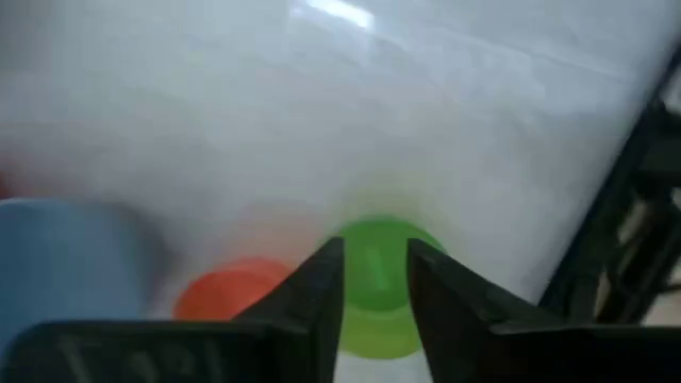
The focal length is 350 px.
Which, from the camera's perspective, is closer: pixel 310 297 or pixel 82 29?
pixel 310 297

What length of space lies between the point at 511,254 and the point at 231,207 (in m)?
0.245

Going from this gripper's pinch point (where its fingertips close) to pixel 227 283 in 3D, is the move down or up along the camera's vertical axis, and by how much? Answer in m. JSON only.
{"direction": "down", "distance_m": 0.060}

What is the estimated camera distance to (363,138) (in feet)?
0.912

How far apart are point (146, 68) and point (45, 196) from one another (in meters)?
0.150

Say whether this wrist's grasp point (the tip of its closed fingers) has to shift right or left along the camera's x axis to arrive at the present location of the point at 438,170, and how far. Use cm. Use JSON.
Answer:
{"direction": "right", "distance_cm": 6.8}

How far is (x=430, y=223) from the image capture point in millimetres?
291

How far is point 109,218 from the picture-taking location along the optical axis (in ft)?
0.964

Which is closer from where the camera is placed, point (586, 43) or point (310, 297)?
point (310, 297)

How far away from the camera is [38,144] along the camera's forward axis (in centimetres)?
29.0

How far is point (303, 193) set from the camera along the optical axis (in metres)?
0.289

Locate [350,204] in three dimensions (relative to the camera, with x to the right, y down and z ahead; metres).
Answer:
(0.006, 0.010, 0.290)

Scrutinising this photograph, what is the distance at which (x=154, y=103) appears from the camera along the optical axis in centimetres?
27.9

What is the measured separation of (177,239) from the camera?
30.3cm

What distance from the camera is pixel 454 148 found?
0.277m

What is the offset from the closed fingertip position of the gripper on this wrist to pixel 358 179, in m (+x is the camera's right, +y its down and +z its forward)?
(0.002, -0.030, 0.176)

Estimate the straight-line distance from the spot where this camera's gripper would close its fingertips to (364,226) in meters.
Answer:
0.184

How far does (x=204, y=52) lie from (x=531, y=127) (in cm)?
26.6

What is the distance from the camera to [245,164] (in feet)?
0.939

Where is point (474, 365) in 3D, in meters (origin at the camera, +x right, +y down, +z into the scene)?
(0.023, 0.031, 0.061)

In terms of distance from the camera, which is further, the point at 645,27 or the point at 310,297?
the point at 645,27

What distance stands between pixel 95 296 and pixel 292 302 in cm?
32.8

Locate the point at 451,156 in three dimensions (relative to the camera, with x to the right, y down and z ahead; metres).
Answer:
(0.088, -0.029, 0.279)

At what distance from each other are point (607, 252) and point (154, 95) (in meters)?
0.395

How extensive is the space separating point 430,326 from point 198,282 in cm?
26.6
